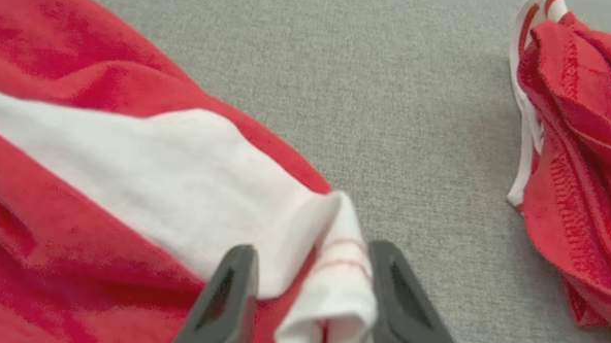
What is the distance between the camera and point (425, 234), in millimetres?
178
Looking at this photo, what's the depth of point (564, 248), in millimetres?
161
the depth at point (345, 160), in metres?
0.199
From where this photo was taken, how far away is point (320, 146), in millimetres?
202
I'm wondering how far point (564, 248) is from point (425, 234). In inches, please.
1.7
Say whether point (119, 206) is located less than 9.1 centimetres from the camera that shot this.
nope
